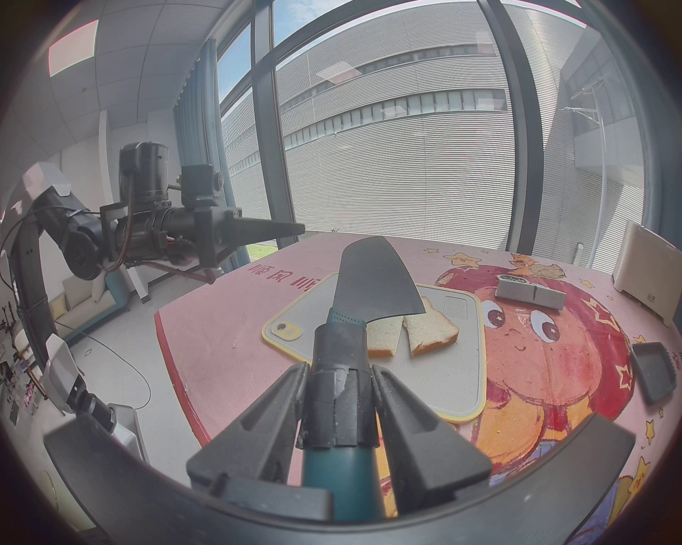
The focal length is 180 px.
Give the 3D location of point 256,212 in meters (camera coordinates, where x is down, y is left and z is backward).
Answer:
(-0.613, 0.849, -1.706)

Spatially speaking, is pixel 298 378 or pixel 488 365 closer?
pixel 298 378

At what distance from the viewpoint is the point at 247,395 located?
14.4cm

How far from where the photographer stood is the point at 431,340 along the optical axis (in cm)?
16.9

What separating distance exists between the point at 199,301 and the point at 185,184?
26.3 cm

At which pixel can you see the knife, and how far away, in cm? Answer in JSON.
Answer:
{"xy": [372, 280], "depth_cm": 14.3}

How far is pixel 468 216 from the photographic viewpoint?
708 mm

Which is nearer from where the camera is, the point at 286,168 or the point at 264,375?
the point at 264,375

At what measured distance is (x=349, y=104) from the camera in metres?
0.780

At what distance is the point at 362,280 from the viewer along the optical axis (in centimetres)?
14.4

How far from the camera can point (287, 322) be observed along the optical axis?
0.769ft

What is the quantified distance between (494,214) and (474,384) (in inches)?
32.28

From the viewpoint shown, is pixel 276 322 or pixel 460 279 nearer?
pixel 276 322

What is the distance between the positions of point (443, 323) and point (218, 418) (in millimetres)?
245

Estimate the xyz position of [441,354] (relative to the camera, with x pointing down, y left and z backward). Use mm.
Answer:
(82, -100, -162)

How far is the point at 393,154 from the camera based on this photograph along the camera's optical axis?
2.584ft

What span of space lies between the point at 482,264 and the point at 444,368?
0.294 meters

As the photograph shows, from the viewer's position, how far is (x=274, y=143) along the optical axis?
1.108 m

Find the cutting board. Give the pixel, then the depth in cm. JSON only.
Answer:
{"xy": [455, 375], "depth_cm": 13.8}
